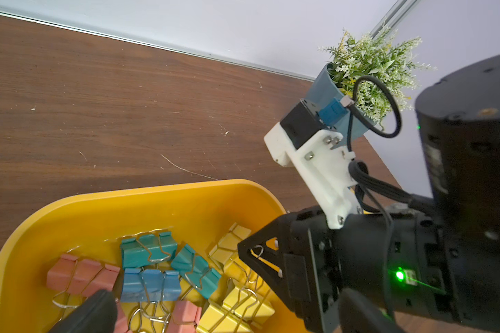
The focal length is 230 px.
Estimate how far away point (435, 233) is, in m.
0.12
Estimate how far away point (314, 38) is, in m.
0.57
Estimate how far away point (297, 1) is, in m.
0.49
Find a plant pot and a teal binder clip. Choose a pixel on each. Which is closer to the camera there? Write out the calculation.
Plant pot: at (323, 92), depth ≈ 39.8 cm
Teal binder clip: at (201, 276), depth ≈ 23.9 cm
Comparison: 23.9 < 39.8
Closer: teal binder clip
